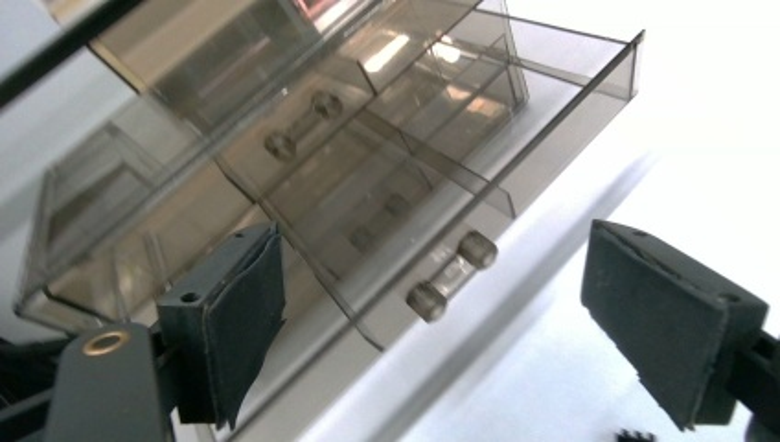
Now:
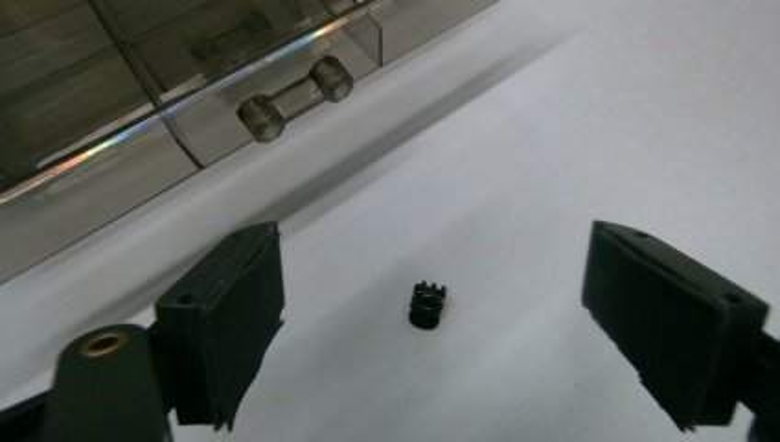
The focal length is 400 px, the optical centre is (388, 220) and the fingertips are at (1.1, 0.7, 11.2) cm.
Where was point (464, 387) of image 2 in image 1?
out of view
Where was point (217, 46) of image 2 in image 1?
[370, 231]
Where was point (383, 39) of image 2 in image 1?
[512, 199]
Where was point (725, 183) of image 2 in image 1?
out of view
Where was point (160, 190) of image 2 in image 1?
[354, 374]
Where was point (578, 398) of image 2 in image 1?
out of view
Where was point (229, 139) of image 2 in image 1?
[400, 320]
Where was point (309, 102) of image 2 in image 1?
[464, 276]
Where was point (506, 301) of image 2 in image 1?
out of view
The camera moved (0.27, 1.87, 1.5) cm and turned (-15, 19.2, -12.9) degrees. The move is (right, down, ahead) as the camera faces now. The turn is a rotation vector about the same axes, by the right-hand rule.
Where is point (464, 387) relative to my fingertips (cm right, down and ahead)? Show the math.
Match in image 1: out of view, so can't triangulate
Estimated depth ~ 12.9 cm
Right of the camera = (x - centre x) * depth / focal length = (464 - 388) * 12.9 / 400 = 2.5 cm
Down from the camera = (y - centre y) * depth / focal length = (387 - 220) * 12.9 / 400 = 5.4 cm
From the fingertips = (right, down, depth) - fingertips = (2.5, 5.4, 12.9) - (1.1, 0.7, 11.2) = (1.4, 4.7, 1.7) cm
Between the fingers? no
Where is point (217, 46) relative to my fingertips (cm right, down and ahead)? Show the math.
Match in image 1: (370, 231)
Lens distortion: small
With the camera's turn undone = (370, 231) rotated by (15, -19.2, 12.9) degrees = (236, 100)
Parallax in y = 100 - 46 = 54 px
Pixels from centre = 100 - 220 = -120 px
Depth = (focal length * move down - pixels from centre * move ahead) / parallax = (400 * 1.87 - (-120) * 1.5) / 54 = (748 - (-180)) / 54 = 928 / 54 = 17.2 cm
Right of the camera = (x - centre x) * depth / focal length = (217 - 388) * 17.2 / 400 = -7.4 cm
Down from the camera = (y - centre y) * depth / focal length = (46 - 220) * 17.2 / 400 = -7.5 cm
From the fingertips = (right, down, depth) - fingertips = (-7.4, -7.5, 17.2) - (1.1, 0.7, 11.2) = (-8.5, -8.2, 6.0) cm
Between the fingers? no
